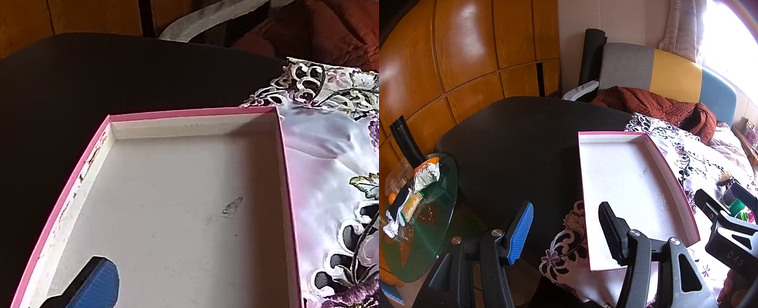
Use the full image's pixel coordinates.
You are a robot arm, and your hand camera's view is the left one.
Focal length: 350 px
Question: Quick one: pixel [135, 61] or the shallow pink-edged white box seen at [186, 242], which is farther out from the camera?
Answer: pixel [135, 61]

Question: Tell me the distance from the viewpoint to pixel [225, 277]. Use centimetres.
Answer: about 23.3 centimetres

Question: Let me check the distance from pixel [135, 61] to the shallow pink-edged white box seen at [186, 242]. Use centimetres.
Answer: about 40.7 centimetres

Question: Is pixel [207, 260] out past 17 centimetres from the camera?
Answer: yes

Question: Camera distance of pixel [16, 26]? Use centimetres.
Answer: about 88.2 centimetres

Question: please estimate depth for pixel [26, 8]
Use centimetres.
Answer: about 88.7 centimetres

